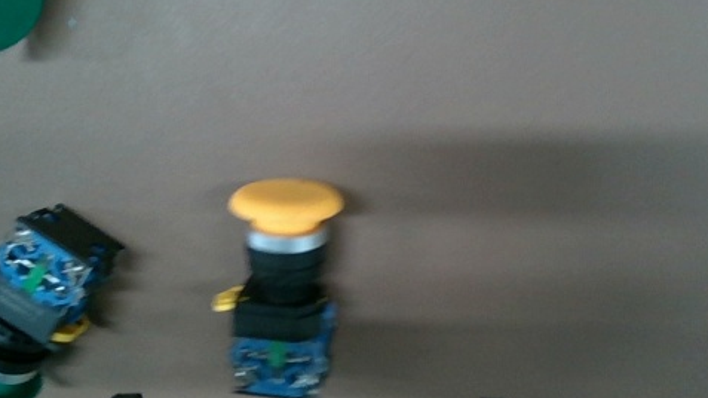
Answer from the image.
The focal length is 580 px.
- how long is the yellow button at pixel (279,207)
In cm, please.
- 3.9 cm
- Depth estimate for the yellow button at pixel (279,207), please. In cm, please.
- 19.8 cm
